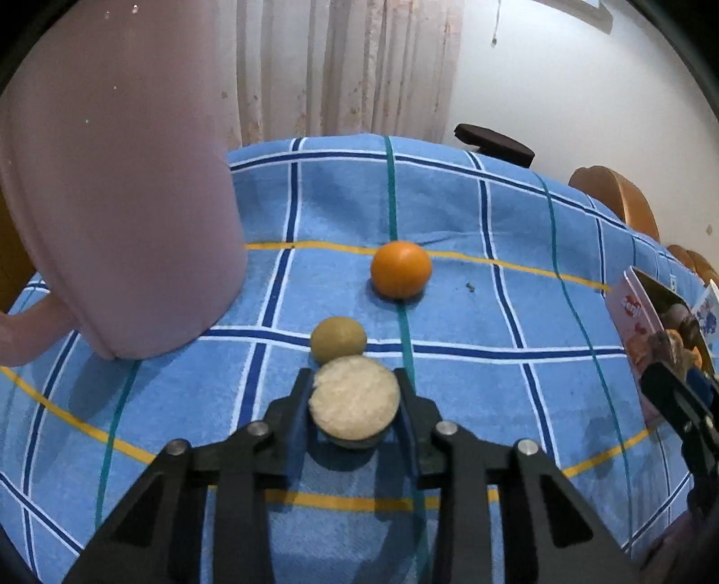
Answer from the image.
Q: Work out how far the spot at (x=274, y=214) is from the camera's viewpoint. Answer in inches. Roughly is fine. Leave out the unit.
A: 8
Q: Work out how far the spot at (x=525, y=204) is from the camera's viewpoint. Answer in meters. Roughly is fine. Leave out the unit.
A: 0.19
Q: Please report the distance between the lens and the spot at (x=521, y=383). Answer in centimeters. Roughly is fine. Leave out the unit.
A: 13
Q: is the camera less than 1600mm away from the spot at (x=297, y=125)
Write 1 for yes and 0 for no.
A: 1
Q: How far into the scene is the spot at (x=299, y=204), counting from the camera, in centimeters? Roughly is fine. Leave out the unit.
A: 20
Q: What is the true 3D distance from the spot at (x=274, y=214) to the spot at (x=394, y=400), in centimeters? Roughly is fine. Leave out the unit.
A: 17
